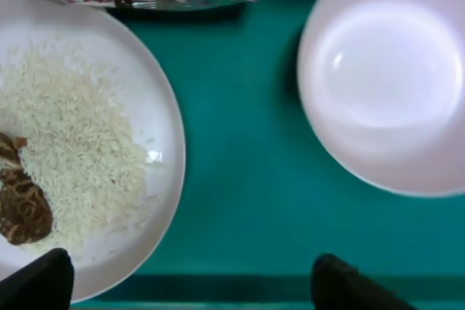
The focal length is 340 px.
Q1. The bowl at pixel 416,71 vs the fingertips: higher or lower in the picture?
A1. higher

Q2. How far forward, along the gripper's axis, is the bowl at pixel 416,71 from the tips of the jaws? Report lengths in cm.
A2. 12.2

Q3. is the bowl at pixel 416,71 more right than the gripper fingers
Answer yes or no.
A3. yes

